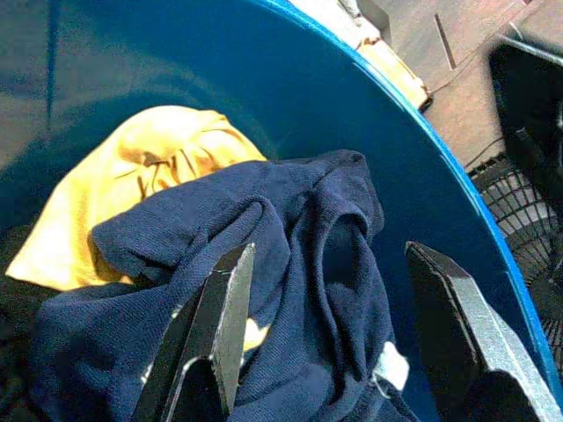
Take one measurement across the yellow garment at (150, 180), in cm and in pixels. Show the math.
Real size ≈ 14.6 cm
Edges: (38, 283), (221, 115)
Size in the image = √((221 − 38)² + (283 − 115)²) = 248 px
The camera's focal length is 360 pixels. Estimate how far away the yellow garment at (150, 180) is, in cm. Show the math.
Distance from the camera = focal length × real size ÷ size in the image = 360 × 14.6 ÷ 248 = 21.2 cm
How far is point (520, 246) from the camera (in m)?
0.379
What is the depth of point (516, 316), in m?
0.252
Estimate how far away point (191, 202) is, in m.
0.192
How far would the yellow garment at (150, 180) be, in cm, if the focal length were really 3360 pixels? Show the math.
Distance from the camera = focal length × real size ÷ size in the image = 3360 × 14.6 ÷ 248 = 197.8 cm
